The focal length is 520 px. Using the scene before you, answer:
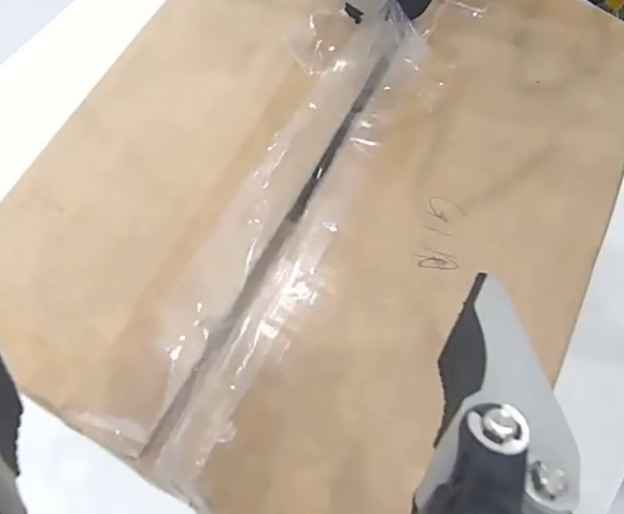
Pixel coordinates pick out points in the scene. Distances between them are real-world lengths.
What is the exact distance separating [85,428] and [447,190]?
184 mm

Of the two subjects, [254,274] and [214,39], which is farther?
[214,39]

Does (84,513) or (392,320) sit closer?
(392,320)

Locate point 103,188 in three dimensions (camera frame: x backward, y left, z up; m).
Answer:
(-0.223, 0.094, 0.031)

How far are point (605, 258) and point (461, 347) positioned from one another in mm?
369

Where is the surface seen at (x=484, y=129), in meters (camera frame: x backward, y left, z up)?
(-0.262, -0.082, 0.061)

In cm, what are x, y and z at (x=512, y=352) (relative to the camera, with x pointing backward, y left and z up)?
(-10.6, -3.8, -1.8)

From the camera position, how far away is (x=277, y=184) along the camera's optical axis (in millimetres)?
232

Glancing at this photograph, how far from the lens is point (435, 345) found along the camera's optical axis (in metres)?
0.213

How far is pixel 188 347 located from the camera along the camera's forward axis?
0.200m

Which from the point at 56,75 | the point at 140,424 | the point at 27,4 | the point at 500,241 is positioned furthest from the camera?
the point at 27,4

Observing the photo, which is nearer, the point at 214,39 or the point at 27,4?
the point at 214,39

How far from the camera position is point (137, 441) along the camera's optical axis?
0.185m

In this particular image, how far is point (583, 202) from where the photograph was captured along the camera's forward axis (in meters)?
0.252

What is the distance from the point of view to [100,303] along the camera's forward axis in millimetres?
203

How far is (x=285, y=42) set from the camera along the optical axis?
266mm

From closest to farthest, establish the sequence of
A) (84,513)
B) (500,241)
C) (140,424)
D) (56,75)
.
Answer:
(140,424) < (500,241) < (84,513) < (56,75)

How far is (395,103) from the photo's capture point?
0.851 ft

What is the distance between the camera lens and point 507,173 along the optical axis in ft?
0.832

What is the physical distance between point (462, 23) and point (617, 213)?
0.244m

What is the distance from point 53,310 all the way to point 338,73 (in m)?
0.176

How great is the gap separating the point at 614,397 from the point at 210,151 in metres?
0.332

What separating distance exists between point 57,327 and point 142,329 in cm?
3.6
